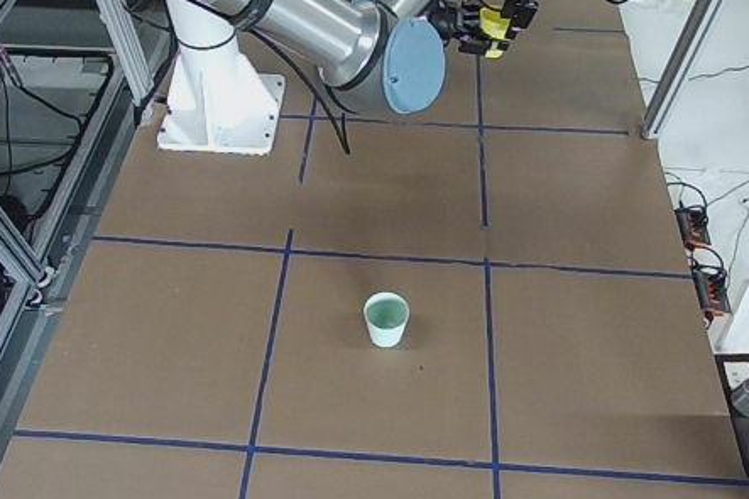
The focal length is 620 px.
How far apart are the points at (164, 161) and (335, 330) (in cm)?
58.9
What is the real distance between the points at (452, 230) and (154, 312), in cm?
60.8
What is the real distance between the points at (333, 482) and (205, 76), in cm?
87.0
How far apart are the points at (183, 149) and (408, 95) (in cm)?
77.5
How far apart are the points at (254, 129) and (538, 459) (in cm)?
93.8
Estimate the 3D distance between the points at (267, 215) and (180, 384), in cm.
40.3
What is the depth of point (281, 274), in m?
1.222
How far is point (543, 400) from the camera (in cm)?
107.4
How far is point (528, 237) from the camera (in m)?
1.279
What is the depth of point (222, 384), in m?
1.089
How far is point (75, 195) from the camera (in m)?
2.368
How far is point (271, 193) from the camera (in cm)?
134.3
